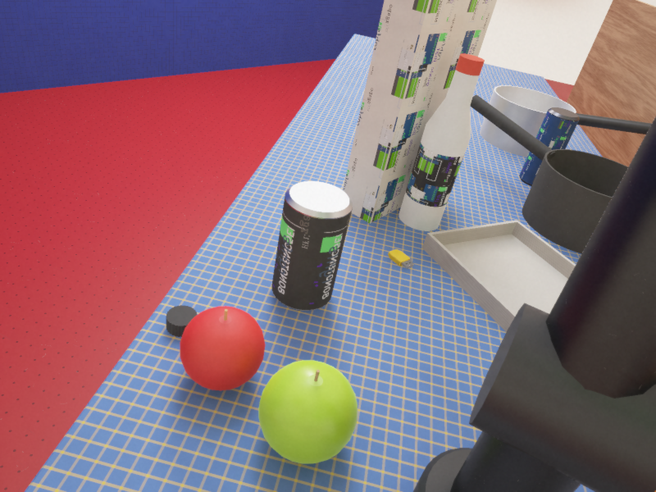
(1) What depth would a depth sensor at the camera report for the point at column 548, row 440?
Solution: 24.3 centimeters
(2) From where this photo was taken, how far away is the pot located at column 554, row 193?
Solution: 71.9 centimeters
(3) Let me know the depth of the point at column 161, row 384.
Solution: 41.4 centimeters
